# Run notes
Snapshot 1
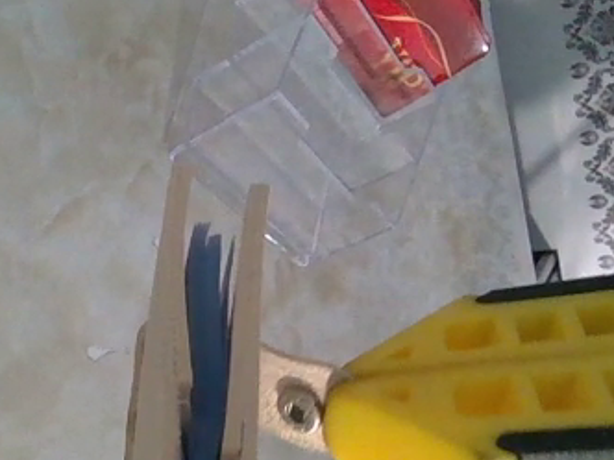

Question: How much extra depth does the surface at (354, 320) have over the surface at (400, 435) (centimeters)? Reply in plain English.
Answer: Looks like 26.5 cm.

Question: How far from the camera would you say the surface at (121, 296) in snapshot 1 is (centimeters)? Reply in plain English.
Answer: The surface at (121, 296) in snapshot 1 sits about 24.7 cm away.

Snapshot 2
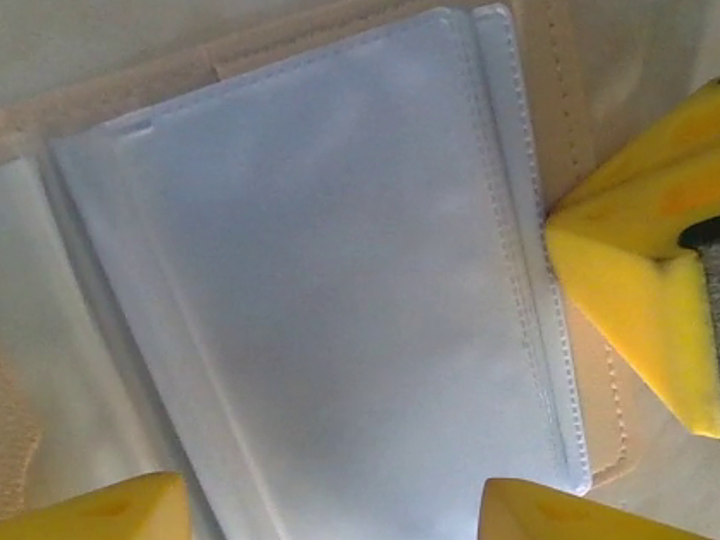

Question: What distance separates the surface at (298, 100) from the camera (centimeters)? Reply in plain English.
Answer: Maybe 9.9 cm.

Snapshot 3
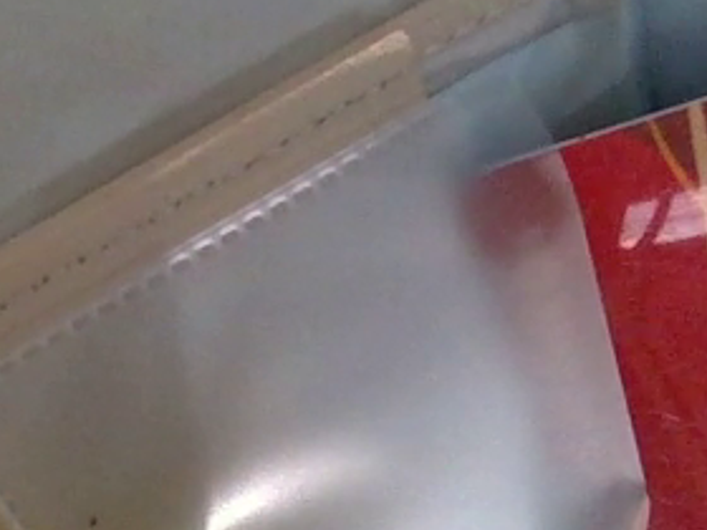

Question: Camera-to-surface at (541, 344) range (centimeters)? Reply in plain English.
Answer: I'd say 9.5 cm.

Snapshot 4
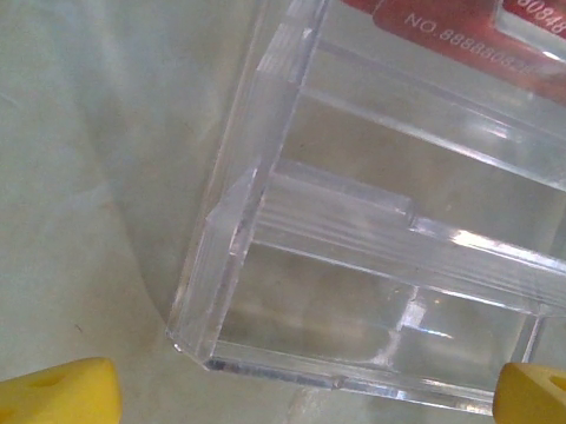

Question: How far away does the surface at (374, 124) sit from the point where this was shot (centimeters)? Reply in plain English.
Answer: It's roughly 11.9 cm from the lens.

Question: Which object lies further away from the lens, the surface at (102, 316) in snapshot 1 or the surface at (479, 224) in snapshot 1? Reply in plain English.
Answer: the surface at (479, 224) in snapshot 1

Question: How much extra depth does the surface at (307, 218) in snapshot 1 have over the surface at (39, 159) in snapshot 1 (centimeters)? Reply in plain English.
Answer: 13.3 cm farther.

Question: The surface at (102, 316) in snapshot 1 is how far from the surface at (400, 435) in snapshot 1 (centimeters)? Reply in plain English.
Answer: Looks like 14.2 cm.

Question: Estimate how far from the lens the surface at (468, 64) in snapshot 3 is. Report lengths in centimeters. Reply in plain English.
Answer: It's roughly 8.2 cm from the lens.

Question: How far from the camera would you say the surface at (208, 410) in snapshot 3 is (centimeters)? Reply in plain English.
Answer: I'd say 8.2 cm.

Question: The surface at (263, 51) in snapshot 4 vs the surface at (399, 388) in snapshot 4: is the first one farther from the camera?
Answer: No.

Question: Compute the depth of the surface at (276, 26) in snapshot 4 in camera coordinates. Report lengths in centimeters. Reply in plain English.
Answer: Its depth is about 11.0 cm.

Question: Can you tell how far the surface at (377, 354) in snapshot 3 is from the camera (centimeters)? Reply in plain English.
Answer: Its depth is about 8.7 cm.

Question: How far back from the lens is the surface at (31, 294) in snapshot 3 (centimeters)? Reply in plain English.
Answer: Roughly 7.2 cm.

